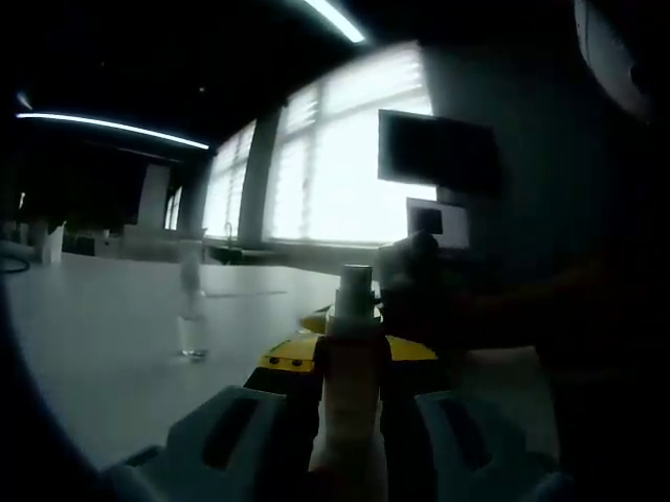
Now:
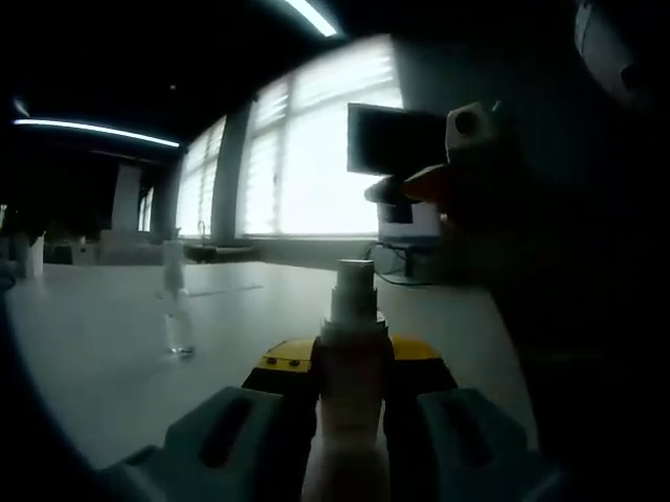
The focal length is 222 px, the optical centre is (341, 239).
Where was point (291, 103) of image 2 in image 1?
[321, 108]
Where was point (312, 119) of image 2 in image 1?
[342, 126]
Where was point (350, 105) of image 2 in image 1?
[381, 111]
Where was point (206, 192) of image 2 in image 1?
[235, 195]
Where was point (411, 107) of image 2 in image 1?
[441, 114]
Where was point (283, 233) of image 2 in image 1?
[311, 239]
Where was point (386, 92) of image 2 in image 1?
[416, 99]
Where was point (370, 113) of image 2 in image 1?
[402, 120]
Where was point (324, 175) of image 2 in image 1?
[354, 182]
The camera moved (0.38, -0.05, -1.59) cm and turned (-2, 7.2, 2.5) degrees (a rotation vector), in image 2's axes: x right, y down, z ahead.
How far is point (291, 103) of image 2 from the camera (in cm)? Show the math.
In image 1: (321, 108)
Lens distortion: too large to triangulate
Depth by eye ≈ 187.3 cm
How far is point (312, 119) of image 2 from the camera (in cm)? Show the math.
In image 1: (342, 126)
Lens distortion: too large to triangulate
Depth by eye ≈ 171.7 cm
